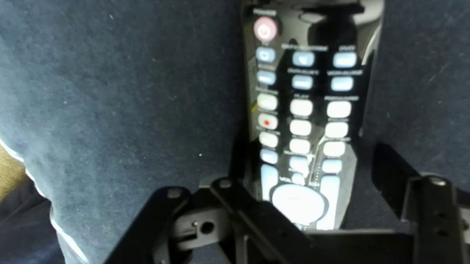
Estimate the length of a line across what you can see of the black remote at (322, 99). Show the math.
True span: about 4.6 cm
Endpoints: (247, 89), (364, 105)
Span in the image = sqrt((364 - 247)^2 + (105 - 89)^2) = 118 px
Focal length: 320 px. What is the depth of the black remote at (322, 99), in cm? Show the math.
Depth = focal length * true span / span in the image = 320 * 4.6 / 118 = 12.5 cm
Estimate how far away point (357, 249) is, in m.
0.089
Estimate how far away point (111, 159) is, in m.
0.164
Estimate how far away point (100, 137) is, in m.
0.157
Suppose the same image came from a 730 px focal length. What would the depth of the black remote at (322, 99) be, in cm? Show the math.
Depth = focal length * true span / span in the image = 730 * 4.6 / 118 = 28.5 cm
